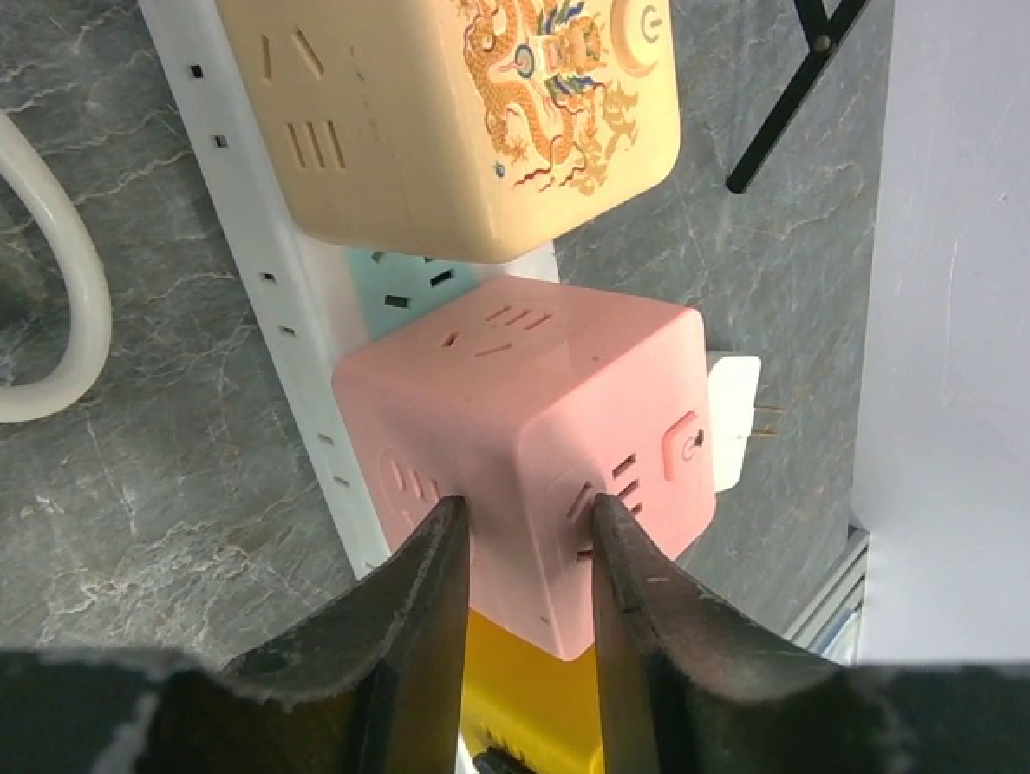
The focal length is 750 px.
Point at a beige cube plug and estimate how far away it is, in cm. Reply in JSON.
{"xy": [467, 117], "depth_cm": 10.7}
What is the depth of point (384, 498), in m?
0.172
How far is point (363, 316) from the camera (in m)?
0.169
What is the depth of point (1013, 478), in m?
0.518
